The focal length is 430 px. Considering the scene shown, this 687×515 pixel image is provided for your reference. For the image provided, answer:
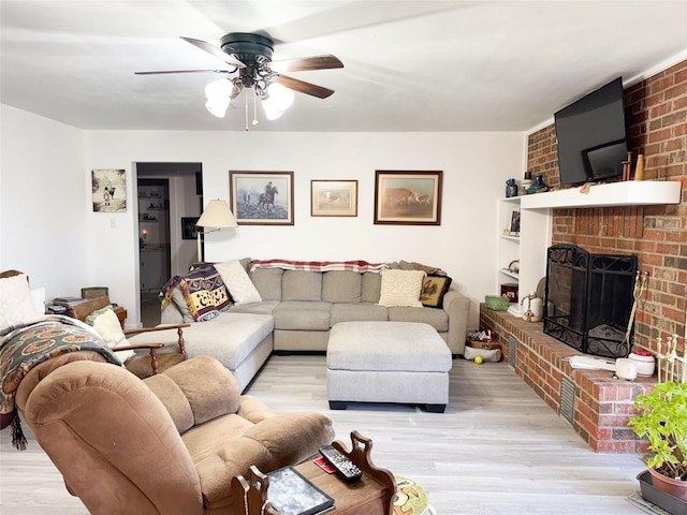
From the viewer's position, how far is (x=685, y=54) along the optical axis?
252 cm

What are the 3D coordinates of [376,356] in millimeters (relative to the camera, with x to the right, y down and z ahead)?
(230, 698, 3055)

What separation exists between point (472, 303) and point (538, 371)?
1687 mm

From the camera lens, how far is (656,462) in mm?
2031

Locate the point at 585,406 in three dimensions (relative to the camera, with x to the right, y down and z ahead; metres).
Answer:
(1.51, 0.92, 2.70)

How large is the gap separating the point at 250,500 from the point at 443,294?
11.3 ft

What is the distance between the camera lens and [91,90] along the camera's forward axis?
3.33 m

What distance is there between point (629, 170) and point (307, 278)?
308 centimetres

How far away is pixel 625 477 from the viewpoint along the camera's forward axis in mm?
2340

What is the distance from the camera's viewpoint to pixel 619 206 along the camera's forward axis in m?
3.10

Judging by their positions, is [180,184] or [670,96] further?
[180,184]

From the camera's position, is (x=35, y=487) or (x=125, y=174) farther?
(x=125, y=174)

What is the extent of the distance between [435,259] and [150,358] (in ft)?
10.8

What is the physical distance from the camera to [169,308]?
394 centimetres

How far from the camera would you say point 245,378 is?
336 centimetres

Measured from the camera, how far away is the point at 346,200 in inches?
197

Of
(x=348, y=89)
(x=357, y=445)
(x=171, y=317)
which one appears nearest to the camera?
(x=357, y=445)

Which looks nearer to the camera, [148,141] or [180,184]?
[148,141]

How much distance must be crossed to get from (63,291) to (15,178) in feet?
4.21

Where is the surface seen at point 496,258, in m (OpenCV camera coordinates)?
(1.76, 0.01, 5.00)

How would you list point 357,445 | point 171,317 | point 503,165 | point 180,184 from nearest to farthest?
point 357,445 < point 171,317 < point 503,165 < point 180,184

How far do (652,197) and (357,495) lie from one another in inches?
96.6

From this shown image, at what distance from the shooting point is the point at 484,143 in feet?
16.0
